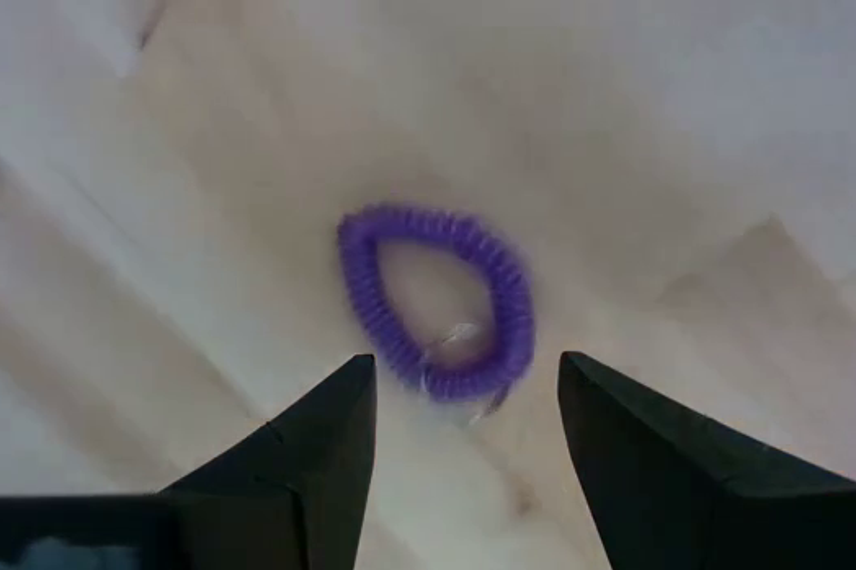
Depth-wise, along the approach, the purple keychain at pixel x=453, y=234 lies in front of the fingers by 1.0 inches.
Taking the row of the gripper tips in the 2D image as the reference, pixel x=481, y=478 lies below it.
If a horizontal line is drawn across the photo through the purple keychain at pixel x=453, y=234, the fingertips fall below it.
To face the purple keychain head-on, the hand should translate 0.2 inches left and 1.0 inches up.
